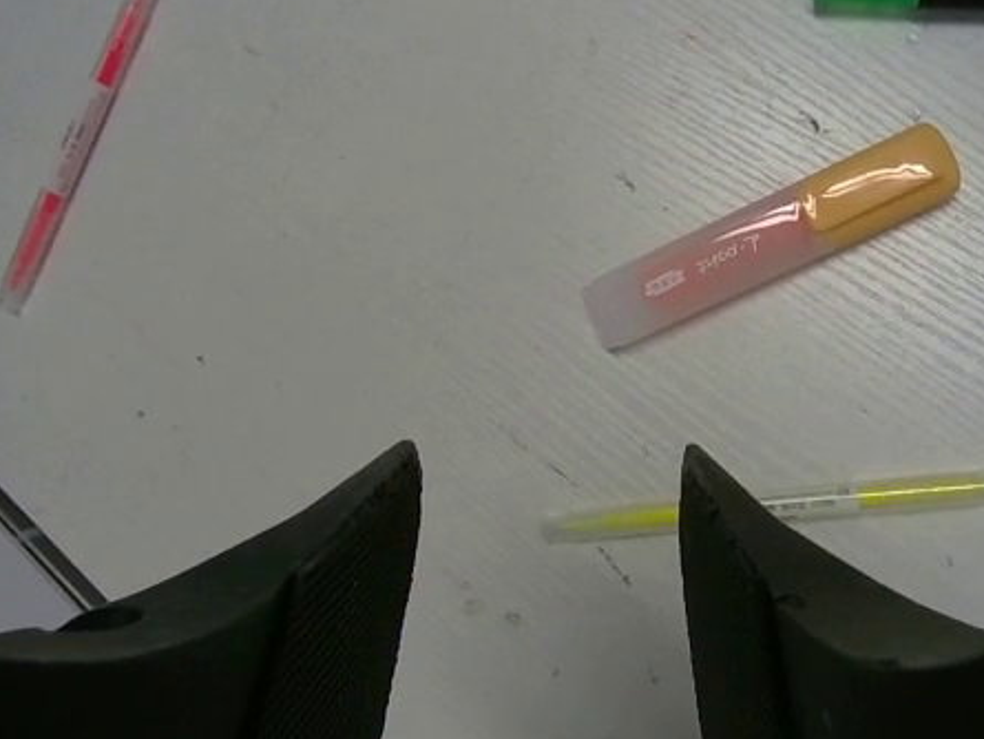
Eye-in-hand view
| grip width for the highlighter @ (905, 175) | 2.3 centimeters |
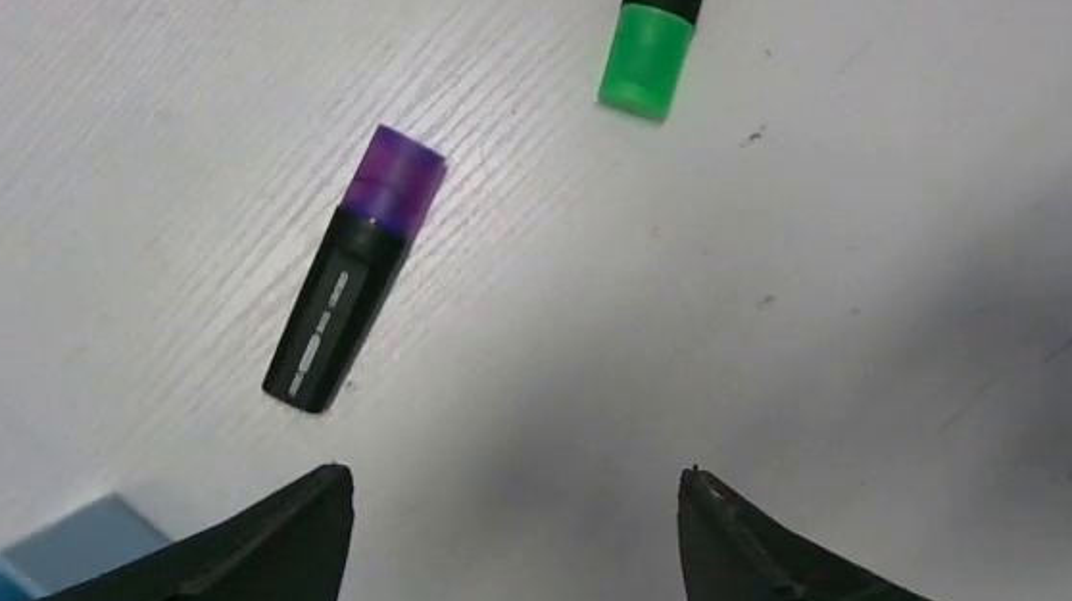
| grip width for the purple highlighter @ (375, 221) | 2.7 centimeters |
